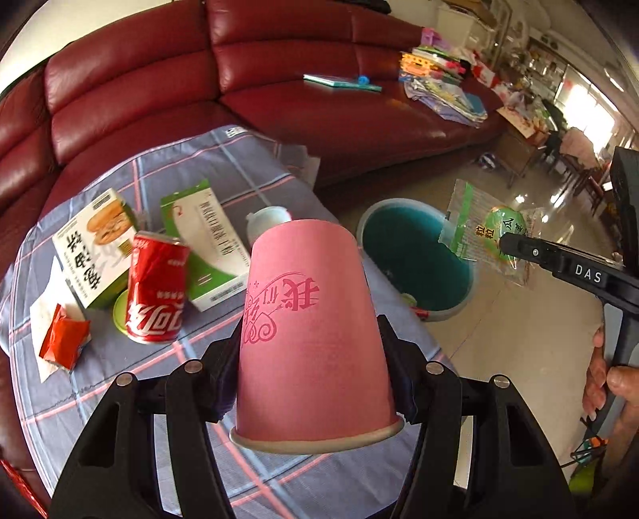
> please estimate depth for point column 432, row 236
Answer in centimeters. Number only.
46.2
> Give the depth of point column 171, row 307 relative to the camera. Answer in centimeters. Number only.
18.8
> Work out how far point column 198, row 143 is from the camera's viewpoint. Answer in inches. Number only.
15.8
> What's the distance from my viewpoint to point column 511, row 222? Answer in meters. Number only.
0.160
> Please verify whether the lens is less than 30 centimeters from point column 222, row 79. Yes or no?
no
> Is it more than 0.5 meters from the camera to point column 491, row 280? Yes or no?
yes
